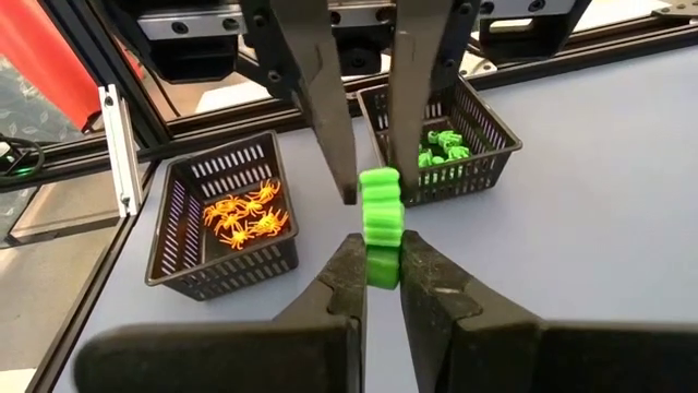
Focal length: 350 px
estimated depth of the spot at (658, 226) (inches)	10.3
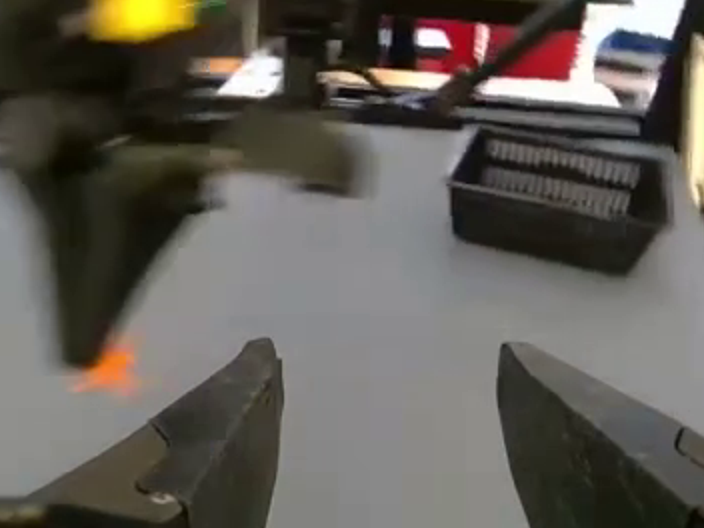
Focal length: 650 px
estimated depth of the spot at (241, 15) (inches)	9.2
